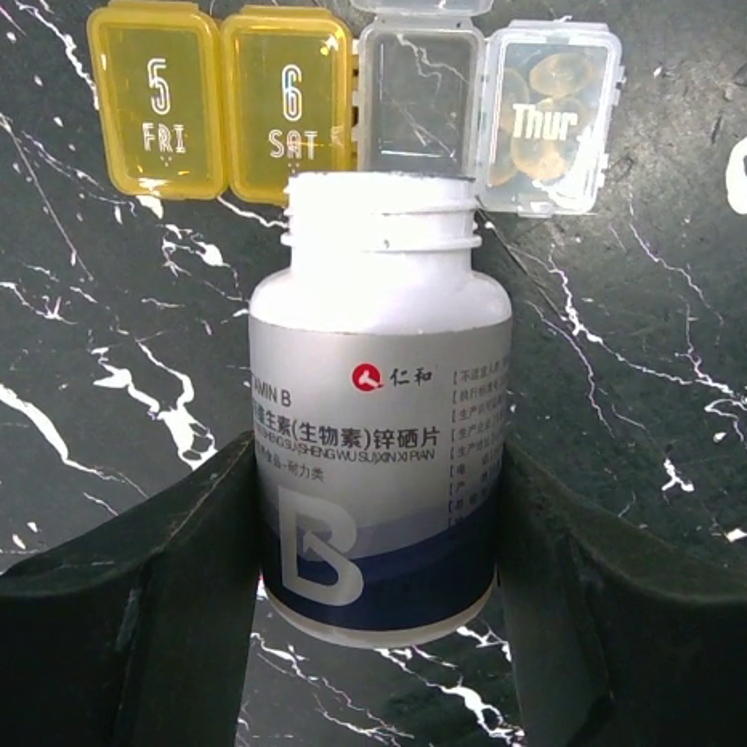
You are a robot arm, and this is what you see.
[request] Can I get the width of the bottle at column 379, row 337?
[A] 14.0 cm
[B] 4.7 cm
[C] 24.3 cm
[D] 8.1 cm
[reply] B
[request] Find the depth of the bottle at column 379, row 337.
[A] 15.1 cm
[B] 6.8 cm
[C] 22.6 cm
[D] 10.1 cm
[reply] D
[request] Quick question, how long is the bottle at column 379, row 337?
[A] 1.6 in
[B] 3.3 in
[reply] B
